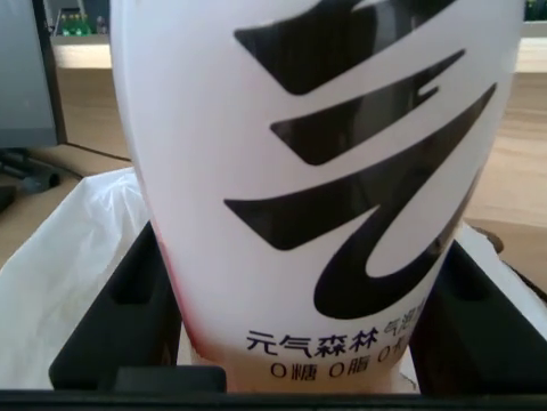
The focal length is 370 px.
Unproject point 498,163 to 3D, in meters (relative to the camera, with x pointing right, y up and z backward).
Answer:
(0.203, 0.037, -0.343)

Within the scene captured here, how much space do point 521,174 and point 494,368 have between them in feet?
1.106

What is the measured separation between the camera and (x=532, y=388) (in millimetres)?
64

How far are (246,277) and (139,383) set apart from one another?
2.4cm

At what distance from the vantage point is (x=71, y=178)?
1.558ft

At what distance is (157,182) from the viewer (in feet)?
0.197

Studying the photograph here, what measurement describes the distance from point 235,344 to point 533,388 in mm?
52

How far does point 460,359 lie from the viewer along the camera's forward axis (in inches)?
2.80

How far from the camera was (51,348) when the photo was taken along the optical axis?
6.00 inches

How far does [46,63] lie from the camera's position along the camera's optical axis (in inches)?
11.45

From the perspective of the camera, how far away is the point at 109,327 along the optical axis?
7.3cm

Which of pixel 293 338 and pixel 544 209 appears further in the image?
pixel 544 209

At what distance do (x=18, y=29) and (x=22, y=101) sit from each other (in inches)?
2.12

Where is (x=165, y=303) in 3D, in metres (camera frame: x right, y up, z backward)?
(-0.023, -0.021, -0.081)

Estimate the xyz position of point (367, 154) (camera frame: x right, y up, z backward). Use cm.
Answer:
(1.3, 0.7, -5.3)

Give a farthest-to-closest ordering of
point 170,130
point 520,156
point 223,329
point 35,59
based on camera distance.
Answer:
point 520,156 > point 35,59 > point 223,329 > point 170,130

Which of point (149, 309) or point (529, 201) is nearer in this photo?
point (149, 309)

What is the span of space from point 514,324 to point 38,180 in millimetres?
501

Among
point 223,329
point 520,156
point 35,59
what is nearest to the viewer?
point 223,329

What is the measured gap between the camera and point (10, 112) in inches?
11.74

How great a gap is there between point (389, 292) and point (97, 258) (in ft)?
0.466

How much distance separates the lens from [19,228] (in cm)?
38.3

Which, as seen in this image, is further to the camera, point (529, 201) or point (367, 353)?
point (529, 201)
